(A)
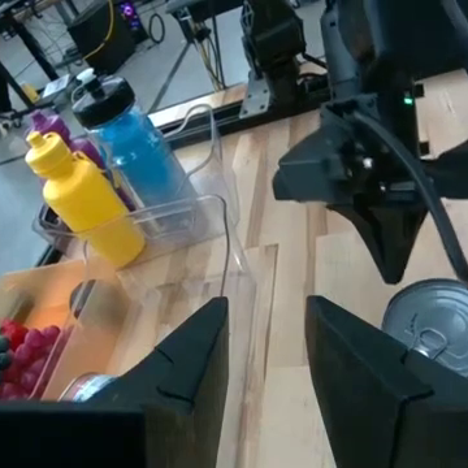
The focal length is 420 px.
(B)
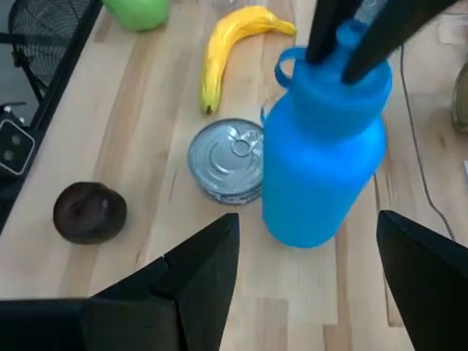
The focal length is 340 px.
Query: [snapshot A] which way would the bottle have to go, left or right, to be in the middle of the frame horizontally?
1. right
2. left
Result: 1.
